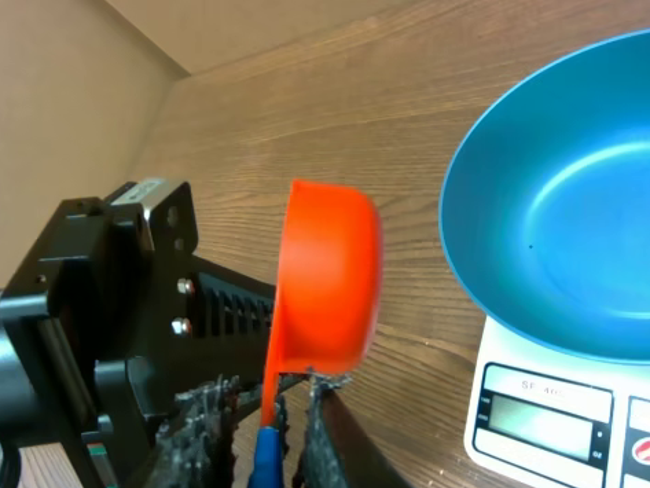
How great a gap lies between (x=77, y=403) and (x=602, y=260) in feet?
0.89

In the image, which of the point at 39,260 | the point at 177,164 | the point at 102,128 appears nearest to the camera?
the point at 39,260

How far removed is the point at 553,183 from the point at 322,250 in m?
0.23

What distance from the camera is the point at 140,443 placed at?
0.13 m

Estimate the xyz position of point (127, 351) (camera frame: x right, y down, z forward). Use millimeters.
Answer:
(-56, 30, 121)

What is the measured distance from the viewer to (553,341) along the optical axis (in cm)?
21.2

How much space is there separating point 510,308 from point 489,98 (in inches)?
9.16

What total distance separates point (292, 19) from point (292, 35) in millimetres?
30

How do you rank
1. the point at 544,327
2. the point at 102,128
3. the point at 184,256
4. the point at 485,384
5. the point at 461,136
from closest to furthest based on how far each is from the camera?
the point at 184,256, the point at 544,327, the point at 485,384, the point at 461,136, the point at 102,128

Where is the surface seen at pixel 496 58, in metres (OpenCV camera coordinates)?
(0.152, -0.167, 0.417)

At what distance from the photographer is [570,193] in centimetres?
28.8

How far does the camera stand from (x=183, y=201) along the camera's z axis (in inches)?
7.60

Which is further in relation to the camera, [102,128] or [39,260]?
[102,128]

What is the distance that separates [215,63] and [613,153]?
2.138 feet

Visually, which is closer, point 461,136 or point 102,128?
point 461,136

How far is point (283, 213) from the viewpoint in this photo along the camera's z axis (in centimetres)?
50.5

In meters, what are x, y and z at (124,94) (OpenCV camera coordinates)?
(-0.375, -0.280, 0.793)

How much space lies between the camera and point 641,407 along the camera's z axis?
246 millimetres

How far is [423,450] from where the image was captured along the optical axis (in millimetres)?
317

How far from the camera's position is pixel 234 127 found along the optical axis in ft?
2.14

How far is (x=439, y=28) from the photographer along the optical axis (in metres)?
0.48

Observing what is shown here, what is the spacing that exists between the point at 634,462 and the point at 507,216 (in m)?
0.14
